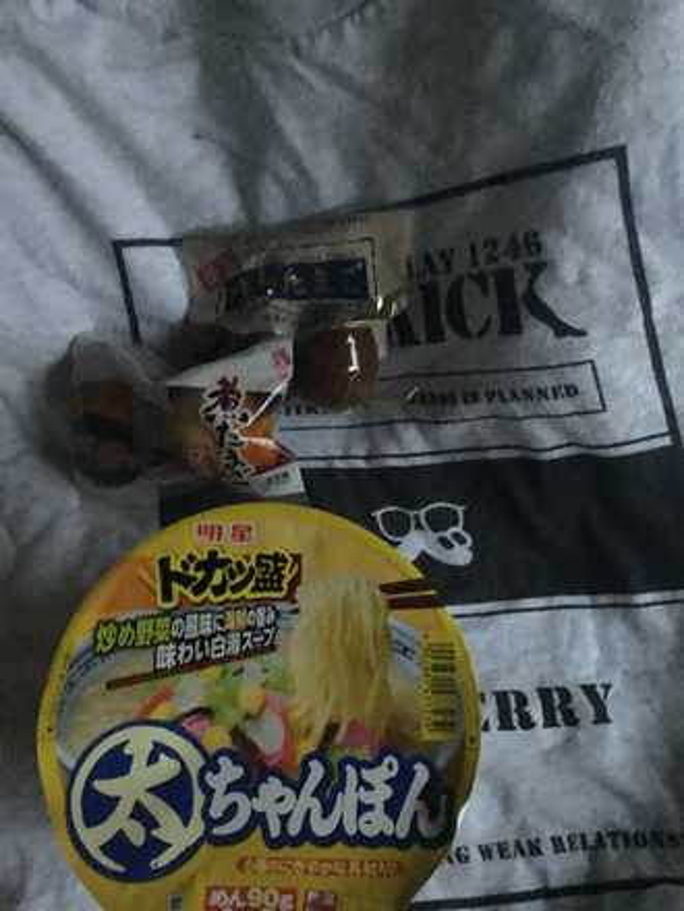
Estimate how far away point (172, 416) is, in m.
0.334
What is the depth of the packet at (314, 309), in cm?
37.2
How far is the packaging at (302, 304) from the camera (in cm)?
37.2
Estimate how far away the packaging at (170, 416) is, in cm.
35.0
